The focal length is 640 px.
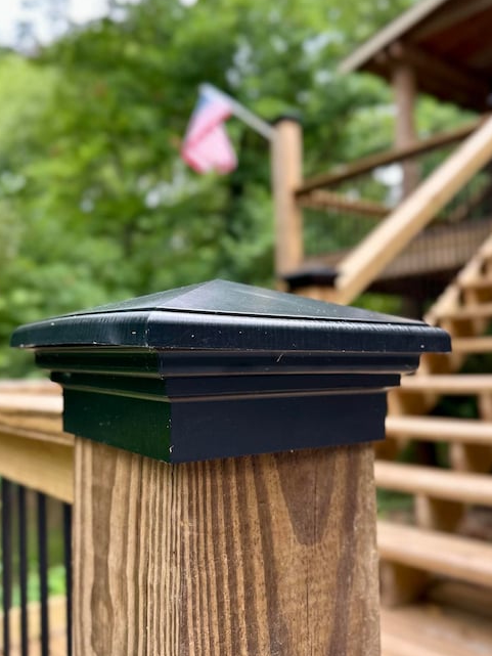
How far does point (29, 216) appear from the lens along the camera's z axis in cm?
1023

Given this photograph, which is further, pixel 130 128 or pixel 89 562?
pixel 130 128

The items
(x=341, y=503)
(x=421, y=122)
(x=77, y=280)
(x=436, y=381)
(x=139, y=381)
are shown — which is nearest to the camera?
(x=139, y=381)

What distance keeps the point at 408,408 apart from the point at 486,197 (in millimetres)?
2725

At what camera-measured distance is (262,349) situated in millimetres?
549

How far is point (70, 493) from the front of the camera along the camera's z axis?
0.91 meters

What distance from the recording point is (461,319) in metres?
3.55

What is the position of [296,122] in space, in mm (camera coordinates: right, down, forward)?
(398, -1636, 5037)

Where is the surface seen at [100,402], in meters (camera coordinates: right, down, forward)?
(-0.16, 0.08, 0.72)

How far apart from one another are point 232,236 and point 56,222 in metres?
2.89

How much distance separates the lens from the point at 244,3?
32.7ft

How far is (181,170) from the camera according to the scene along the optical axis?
11.7 meters

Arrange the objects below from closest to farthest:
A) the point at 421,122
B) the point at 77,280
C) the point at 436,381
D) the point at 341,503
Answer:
the point at 341,503 < the point at 436,381 < the point at 77,280 < the point at 421,122

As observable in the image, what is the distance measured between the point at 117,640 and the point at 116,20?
1018 centimetres

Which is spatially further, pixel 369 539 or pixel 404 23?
pixel 404 23

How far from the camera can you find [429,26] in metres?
6.67

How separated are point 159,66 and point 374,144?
14.4 ft

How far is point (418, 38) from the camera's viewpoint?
22.2 feet

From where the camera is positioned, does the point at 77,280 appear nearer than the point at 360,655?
No

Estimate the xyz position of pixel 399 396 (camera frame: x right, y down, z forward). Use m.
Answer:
(0.73, 0.32, 3.06)

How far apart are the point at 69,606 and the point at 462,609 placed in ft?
5.60

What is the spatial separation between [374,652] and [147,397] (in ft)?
1.31

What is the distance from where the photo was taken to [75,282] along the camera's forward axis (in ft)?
31.1
